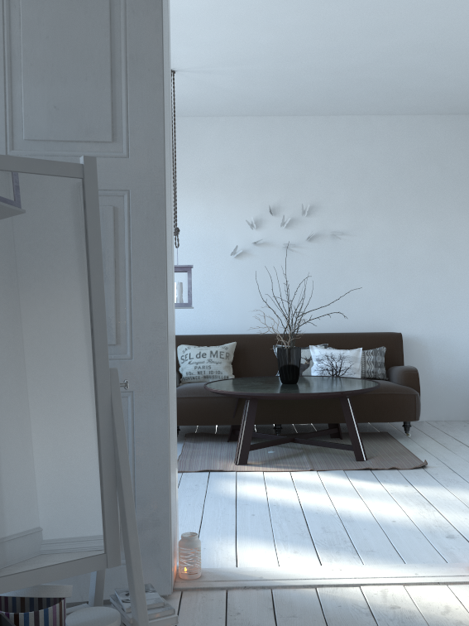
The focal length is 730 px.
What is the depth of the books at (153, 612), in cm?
211.1
